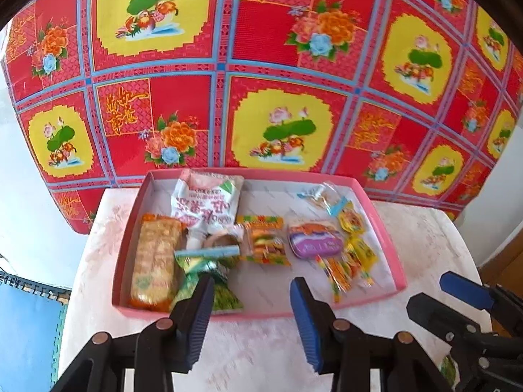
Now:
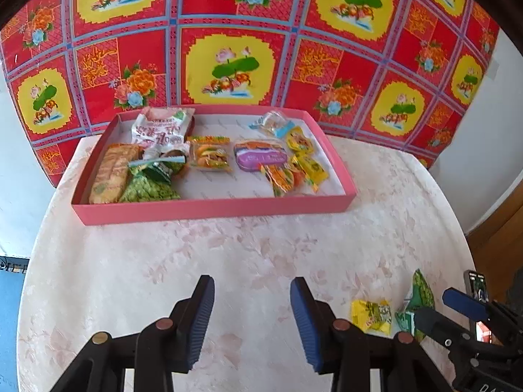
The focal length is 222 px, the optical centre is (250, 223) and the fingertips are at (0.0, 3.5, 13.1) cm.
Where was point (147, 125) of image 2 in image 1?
[189, 196]
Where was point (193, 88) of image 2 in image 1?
[239, 149]
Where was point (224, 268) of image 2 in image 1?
[285, 372]
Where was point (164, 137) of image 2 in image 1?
[212, 215]
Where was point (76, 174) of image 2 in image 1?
[105, 245]
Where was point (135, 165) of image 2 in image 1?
[183, 256]
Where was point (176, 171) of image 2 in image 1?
[232, 266]
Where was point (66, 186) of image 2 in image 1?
[94, 258]
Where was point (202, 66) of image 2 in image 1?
[253, 125]
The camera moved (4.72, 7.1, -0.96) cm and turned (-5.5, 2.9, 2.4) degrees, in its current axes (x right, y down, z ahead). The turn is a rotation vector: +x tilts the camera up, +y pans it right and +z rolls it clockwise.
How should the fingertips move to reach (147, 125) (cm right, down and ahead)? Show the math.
In image 1: (189, 196)
Lens distortion: too large to triangulate
Depth by eye: about 22.6 cm
Right of the camera: about -12.4 cm
Down from the camera: about -11.8 cm
From the fingertips = (right, down, depth) - fingertips = (-12.4, -11.8, 22.6) - (0.0, 3.5, 13.1) = (-12.4, -15.3, 9.5) cm
If I closed now, would that point be between the fingertips? no
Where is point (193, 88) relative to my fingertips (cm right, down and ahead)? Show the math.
In image 1: (239, 149)
Lens distortion: too large to triangulate
Depth by eye: about 24.7 cm
Right of the camera: about -7.6 cm
Down from the camera: about -18.0 cm
From the fingertips = (right, down, depth) - fingertips = (-7.6, -18.0, 24.7) - (0.0, 3.5, 13.1) = (-7.6, -21.5, 11.6) cm
If I closed now, would that point be between the fingertips? no
